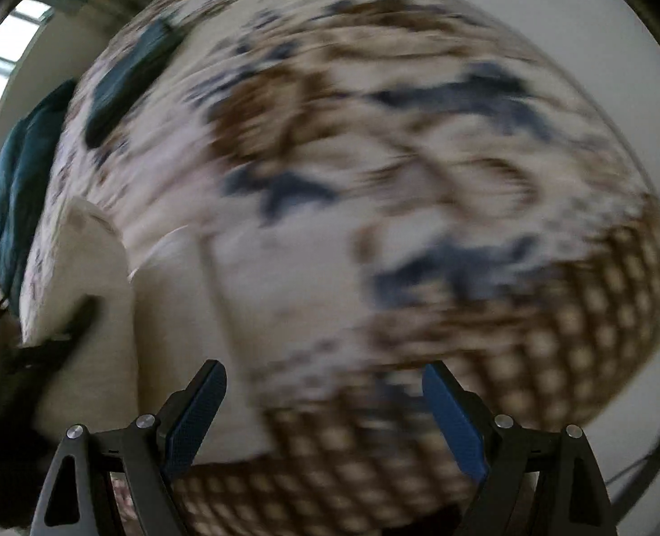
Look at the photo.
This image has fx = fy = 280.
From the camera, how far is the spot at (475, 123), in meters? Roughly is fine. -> That's 0.18 meters.
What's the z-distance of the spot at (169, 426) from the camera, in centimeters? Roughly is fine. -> The spot at (169, 426) sits about 6 centimeters away.
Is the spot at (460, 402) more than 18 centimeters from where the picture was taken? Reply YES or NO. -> NO
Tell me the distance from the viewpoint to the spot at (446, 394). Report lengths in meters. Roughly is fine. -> 0.08 meters, roughly.
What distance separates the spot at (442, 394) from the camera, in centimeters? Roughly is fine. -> I'd say 8 centimeters.
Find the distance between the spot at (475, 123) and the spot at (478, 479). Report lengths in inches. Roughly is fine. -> Straight line: 9 inches.
